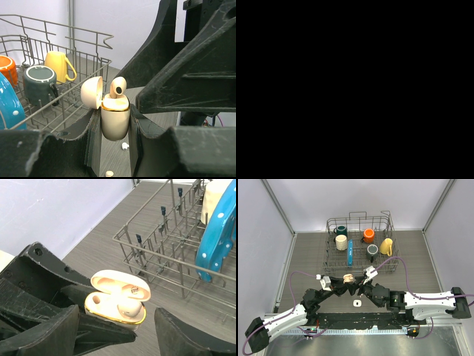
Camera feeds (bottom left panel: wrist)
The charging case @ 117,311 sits 0.3 cm from the gripper's fingertips.
